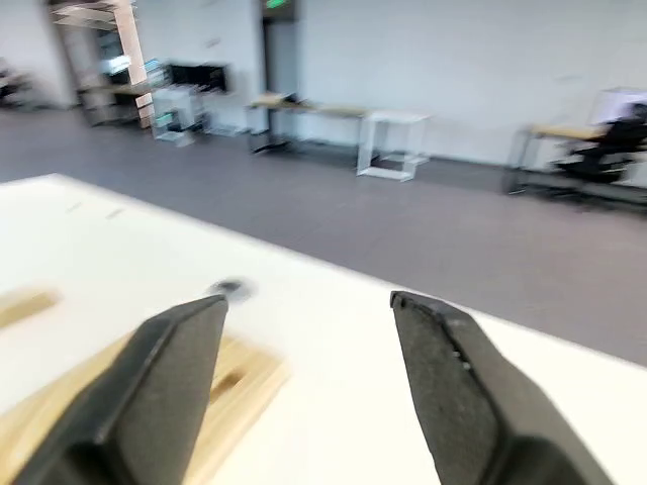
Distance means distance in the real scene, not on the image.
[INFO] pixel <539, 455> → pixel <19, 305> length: 532 millimeters
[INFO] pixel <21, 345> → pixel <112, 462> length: 406 millimeters
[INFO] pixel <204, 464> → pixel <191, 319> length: 210 millimeters
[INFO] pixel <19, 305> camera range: 382 millimeters
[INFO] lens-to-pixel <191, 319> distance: 76 millimeters
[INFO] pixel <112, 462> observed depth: 50 millimeters
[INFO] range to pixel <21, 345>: 328 millimeters
